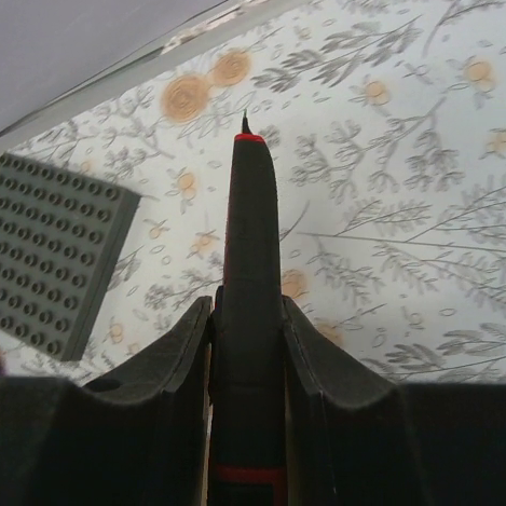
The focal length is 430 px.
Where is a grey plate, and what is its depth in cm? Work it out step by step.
Location: (40, 269)
Opposite edges: (10, 334), (71, 171)
Apparent size = √((71 - 10)² + (334 - 171)²) = 174 px
Actual size ≈ 12.5 cm
Distance from the camera = focal length × actual size / apparent size = 430 × 12.5 / 174 = 30.9 cm
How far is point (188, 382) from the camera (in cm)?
8.2
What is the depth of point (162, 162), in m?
0.31
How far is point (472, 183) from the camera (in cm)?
23.5
